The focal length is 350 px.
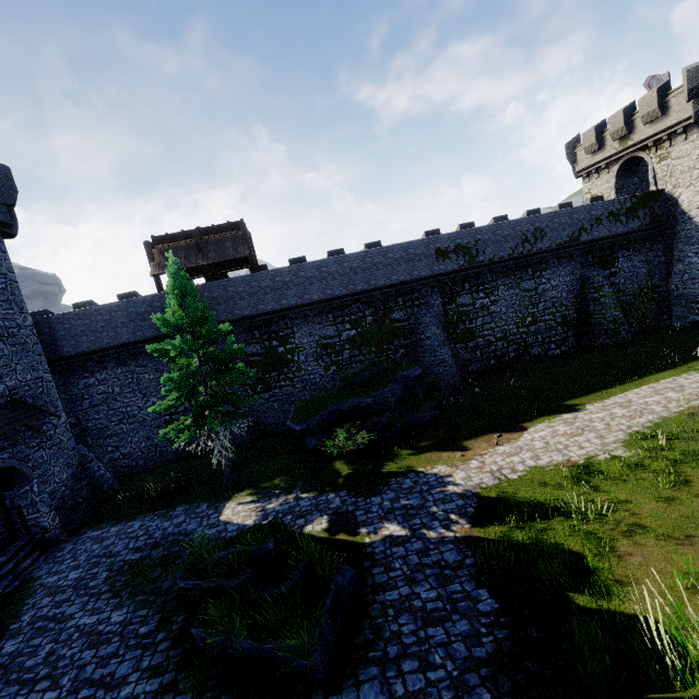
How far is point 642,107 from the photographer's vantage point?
82.7 ft

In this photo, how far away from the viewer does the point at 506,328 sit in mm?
25734

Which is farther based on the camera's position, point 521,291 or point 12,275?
point 521,291

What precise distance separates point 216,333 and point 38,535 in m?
11.6

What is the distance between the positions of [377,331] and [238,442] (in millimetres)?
11737

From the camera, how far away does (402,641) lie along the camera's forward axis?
7.00 m

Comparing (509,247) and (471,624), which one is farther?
(509,247)

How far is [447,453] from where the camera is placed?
15.2 m

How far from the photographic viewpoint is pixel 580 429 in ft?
46.9

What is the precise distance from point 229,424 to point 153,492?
20.1 feet

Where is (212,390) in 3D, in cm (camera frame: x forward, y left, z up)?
(1583, 621, -185)

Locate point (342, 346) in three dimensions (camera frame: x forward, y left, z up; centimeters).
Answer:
(2400, 49, 19)

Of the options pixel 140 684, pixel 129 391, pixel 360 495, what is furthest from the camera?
pixel 129 391

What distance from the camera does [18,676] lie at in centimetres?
859

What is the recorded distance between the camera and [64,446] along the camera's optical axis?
17.2 meters

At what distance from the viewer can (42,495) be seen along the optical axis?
1495 centimetres

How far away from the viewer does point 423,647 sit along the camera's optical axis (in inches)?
269

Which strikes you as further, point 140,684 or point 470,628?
point 140,684

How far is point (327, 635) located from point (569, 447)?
10.9 m

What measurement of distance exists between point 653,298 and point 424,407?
22.6 m

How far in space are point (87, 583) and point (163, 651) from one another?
5.44 m

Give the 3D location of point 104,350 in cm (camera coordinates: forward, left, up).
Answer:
(2131, 1495, -3)

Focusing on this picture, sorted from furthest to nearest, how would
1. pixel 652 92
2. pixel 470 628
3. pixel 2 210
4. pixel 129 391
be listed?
1. pixel 652 92
2. pixel 129 391
3. pixel 2 210
4. pixel 470 628
